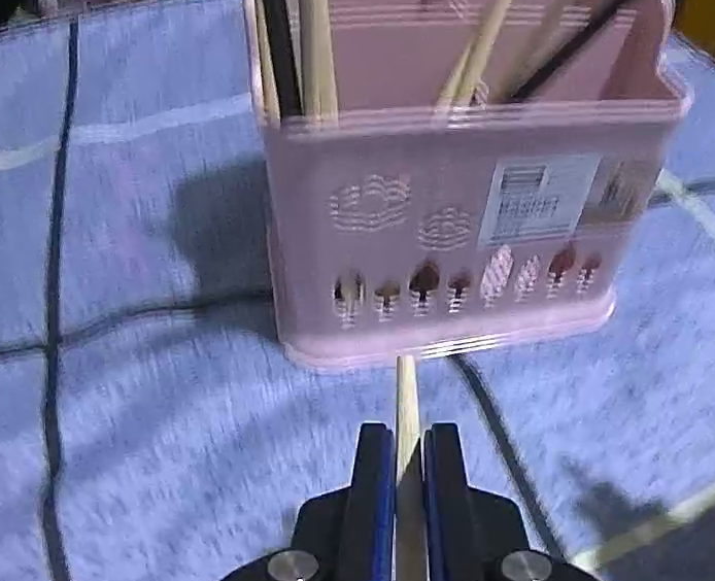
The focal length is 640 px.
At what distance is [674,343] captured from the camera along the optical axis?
25.2 centimetres

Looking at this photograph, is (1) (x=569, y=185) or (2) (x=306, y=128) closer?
(2) (x=306, y=128)

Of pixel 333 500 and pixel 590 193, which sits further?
pixel 590 193

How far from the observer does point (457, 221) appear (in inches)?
8.10

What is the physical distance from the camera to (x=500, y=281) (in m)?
0.234

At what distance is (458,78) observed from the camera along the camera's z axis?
8.09 inches

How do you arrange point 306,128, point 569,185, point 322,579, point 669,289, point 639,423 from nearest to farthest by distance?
point 322,579
point 306,128
point 569,185
point 639,423
point 669,289

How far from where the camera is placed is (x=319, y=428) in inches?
8.89

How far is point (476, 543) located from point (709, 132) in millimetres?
389

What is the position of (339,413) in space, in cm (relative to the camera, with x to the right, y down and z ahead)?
(-0.7, 4.5, 23.0)

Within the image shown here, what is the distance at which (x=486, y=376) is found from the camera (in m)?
0.241

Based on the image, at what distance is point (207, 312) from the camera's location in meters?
0.262

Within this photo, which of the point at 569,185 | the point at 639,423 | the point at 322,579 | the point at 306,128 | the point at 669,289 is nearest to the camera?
the point at 322,579

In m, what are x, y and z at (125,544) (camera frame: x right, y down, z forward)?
(-0.080, 0.085, 0.192)

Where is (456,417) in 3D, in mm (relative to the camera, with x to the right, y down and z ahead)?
(36, 47, 229)

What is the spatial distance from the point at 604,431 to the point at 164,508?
0.163 m

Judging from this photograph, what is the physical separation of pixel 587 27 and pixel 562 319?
0.133 metres

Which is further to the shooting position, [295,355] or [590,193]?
[295,355]

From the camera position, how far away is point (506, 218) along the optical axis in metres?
0.209

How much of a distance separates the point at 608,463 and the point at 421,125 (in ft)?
0.462

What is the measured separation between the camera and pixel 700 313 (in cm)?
26.3

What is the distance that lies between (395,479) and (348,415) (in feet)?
0.377

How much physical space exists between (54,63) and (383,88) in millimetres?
321
